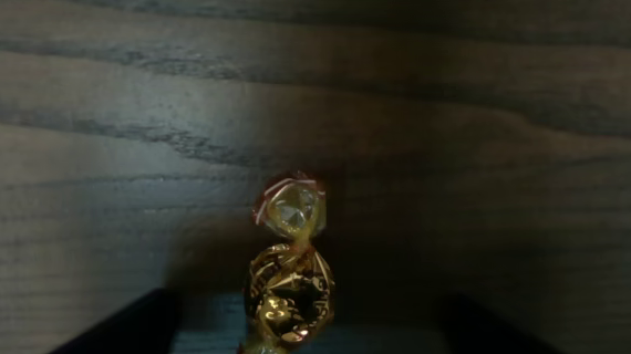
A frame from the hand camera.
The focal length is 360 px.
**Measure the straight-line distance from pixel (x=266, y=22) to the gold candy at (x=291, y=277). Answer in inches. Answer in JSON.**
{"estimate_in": 2.3}

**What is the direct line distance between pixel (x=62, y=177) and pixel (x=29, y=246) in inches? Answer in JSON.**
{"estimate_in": 0.8}

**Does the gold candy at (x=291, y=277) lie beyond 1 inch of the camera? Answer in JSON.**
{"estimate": true}

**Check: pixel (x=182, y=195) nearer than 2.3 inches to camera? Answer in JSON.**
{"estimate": false}

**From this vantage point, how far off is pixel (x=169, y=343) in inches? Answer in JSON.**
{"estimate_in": 3.6}

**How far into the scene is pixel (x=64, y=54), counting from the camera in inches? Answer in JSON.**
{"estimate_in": 3.3}

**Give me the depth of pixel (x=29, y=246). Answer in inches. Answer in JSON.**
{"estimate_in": 3.7}

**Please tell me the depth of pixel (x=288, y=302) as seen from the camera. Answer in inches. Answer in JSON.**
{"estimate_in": 3.2}

